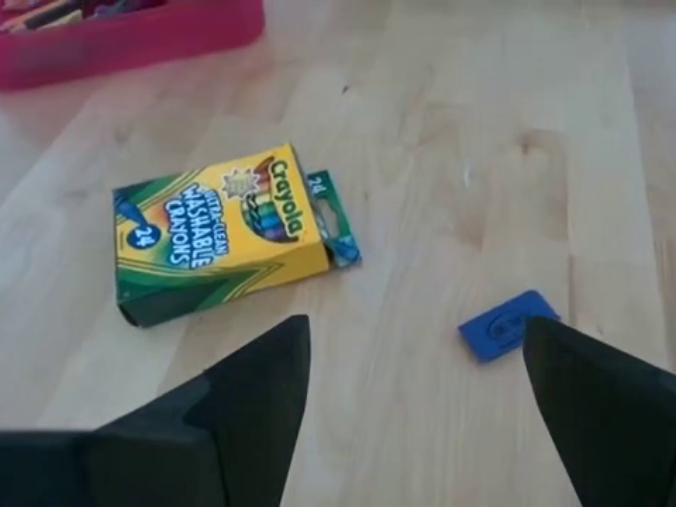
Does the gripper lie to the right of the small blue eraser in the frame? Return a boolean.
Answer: false
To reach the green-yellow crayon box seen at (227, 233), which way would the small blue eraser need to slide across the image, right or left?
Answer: left
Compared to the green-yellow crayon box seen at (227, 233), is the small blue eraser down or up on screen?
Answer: down
